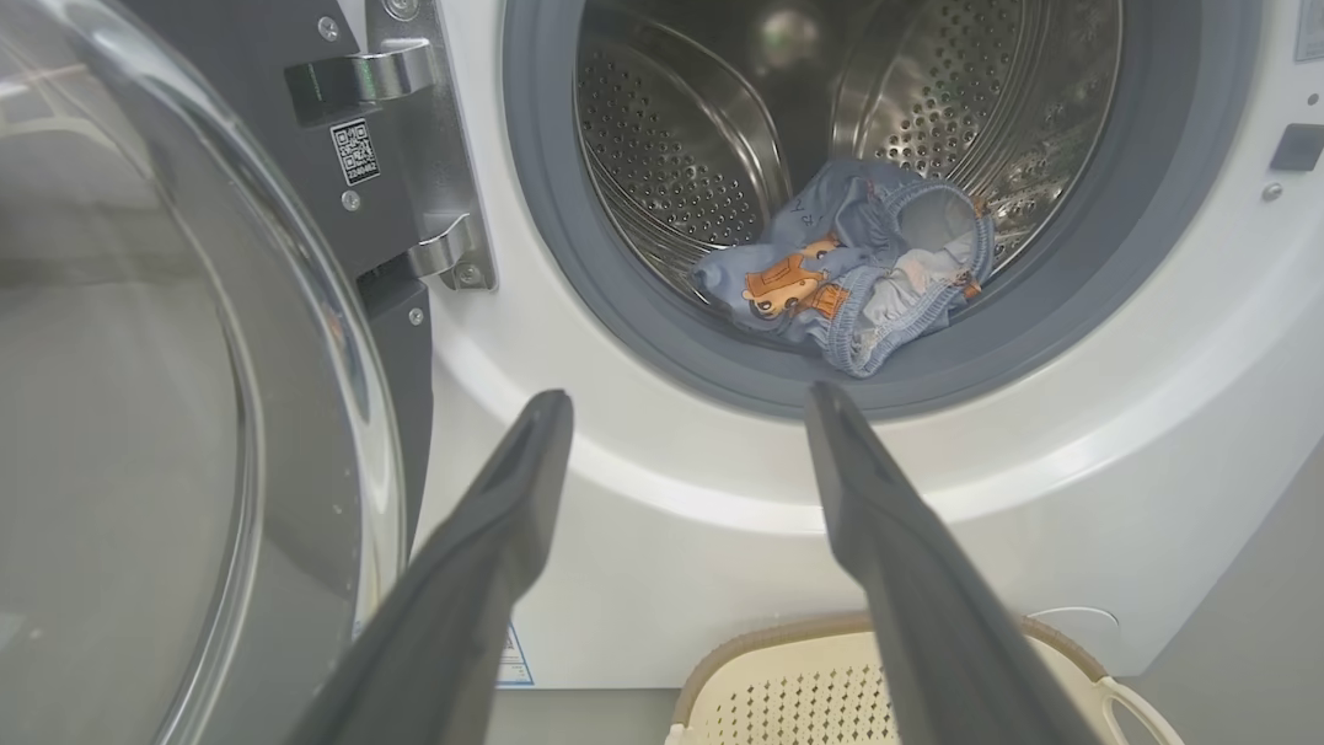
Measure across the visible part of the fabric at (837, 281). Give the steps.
Physical size ≈ 14.8 cm
Edges: (767, 335), (959, 189)
Size in the image = √((959 − 767)² + (335 − 189)²) = 241 px
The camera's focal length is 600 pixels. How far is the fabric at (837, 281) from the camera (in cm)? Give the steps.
Depth = focal length × physical size ÷ size in the image = 600 × 14.8 ÷ 241 = 36.8 cm
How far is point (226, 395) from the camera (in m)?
0.174
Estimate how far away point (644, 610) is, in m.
0.436
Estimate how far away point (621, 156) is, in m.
0.644
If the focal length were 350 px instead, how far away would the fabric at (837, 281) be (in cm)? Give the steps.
Depth = focal length × physical size ÷ size in the image = 350 × 14.8 ÷ 241 = 21.5 cm
